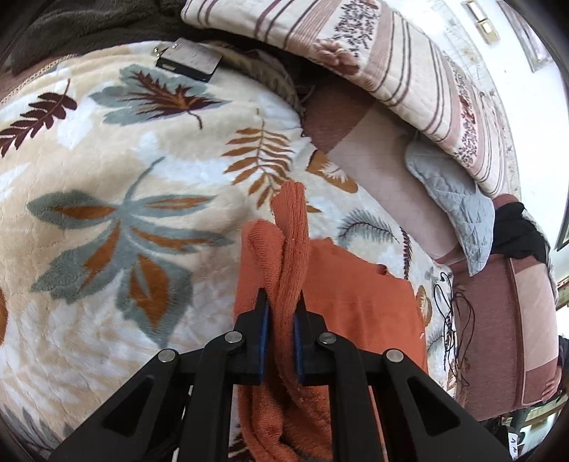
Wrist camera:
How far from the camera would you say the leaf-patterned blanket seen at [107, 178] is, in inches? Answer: Roughly 5.2 in from the viewpoint.
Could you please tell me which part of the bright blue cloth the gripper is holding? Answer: The cloth is orange, not blue.
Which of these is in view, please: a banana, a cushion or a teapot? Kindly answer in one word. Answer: Cushion
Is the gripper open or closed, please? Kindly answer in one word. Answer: Closed
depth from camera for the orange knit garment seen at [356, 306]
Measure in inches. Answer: Roughly 10.1 in.
